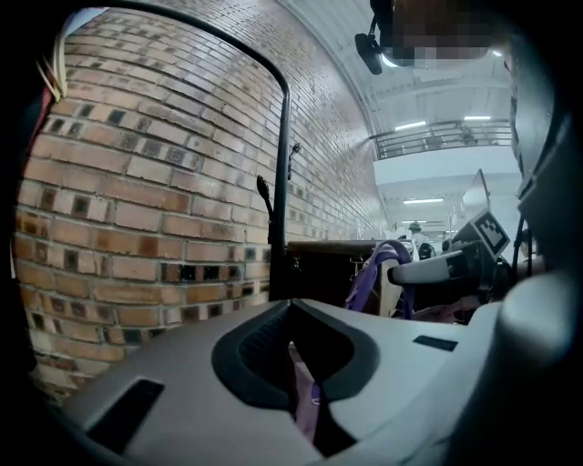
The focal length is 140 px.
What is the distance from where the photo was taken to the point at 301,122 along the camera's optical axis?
27.84 inches

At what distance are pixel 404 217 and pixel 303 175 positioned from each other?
5.081 metres

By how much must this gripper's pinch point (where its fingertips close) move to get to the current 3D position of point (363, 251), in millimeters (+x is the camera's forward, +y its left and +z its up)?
(184, -155, 10)

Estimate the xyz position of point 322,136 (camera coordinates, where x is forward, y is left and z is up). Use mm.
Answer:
(903, -221, 732)

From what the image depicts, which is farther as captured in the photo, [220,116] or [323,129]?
[323,129]

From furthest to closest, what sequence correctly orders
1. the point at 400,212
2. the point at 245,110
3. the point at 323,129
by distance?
the point at 400,212 > the point at 323,129 > the point at 245,110

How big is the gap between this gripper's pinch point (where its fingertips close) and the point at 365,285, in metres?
0.123

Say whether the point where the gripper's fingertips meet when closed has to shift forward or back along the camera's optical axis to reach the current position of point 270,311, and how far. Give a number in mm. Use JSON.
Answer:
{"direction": "back", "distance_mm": 20}

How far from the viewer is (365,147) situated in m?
2.386

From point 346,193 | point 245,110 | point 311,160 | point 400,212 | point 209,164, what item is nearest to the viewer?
point 209,164

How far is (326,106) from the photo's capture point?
104.0 cm

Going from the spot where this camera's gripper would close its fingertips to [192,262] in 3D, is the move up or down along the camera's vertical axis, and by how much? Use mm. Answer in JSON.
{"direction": "down", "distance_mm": 28}

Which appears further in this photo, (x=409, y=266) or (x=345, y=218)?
(x=345, y=218)

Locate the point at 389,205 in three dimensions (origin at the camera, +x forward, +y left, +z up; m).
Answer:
(4.161, -3.351, 0.957)

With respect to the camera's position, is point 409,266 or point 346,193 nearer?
point 409,266

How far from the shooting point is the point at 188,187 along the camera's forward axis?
1.026ft

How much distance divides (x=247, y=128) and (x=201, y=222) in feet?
1.299

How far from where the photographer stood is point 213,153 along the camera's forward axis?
360mm

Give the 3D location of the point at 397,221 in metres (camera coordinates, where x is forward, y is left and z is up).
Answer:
(4.157, -3.687, 0.392)

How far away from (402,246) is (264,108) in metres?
0.739

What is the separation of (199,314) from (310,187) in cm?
75.1

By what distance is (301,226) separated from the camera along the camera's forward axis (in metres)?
0.687

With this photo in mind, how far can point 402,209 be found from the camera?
13.174ft

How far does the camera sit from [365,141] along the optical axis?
99.79 inches

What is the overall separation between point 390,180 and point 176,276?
3.910 metres

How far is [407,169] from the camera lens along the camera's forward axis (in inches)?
101.40

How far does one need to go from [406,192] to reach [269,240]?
14.977 ft
